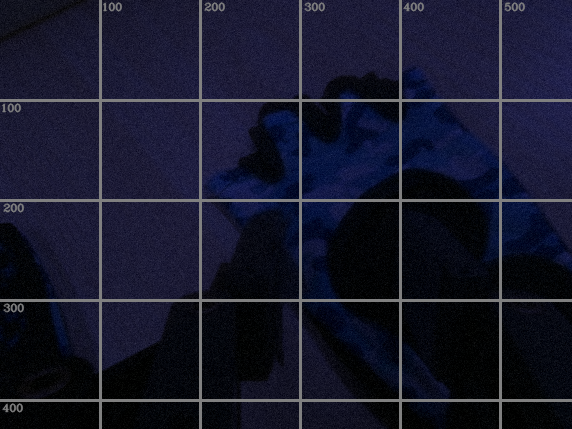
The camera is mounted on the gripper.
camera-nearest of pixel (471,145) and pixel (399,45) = pixel (471,145)
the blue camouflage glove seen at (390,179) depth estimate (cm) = 12.3
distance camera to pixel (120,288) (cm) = 12.7
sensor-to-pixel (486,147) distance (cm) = 12.8
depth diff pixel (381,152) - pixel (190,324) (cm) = 7.1
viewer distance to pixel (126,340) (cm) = 11.9
